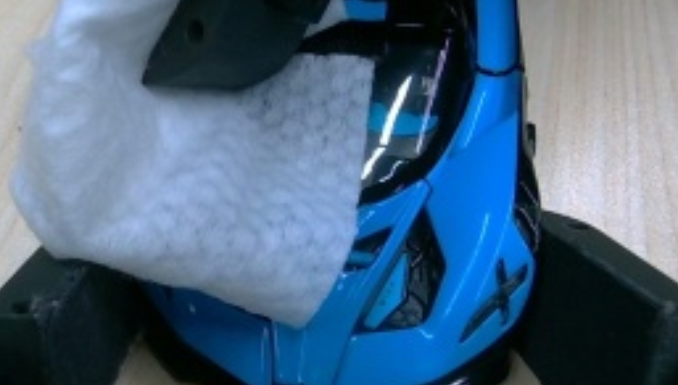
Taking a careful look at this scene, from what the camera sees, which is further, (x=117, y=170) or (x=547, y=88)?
(x=547, y=88)

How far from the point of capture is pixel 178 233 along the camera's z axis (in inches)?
2.52

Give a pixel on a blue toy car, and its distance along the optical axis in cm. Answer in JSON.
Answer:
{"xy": [428, 272], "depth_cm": 8.2}

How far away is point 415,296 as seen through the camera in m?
0.081

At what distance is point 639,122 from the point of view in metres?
0.134

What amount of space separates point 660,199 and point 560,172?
0.065 ft

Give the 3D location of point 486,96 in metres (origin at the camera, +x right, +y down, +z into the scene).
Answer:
(0.023, -0.015, 0.093)

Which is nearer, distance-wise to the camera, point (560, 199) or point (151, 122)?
point (151, 122)

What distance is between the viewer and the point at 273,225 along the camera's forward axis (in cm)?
7.0

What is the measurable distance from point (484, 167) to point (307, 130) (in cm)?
2.7

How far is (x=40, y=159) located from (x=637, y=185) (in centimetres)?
11.4

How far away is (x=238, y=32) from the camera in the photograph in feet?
0.222

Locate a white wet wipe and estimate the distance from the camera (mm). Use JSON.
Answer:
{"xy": [199, 177], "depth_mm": 68}

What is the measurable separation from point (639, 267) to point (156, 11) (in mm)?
67

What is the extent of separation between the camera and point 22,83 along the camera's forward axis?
0.131 meters

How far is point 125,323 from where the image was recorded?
8.3 centimetres

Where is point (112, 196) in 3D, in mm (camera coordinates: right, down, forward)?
(-26, 0, 62)

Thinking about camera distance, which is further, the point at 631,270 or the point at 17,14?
the point at 17,14

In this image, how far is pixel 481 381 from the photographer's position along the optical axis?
3.53 inches
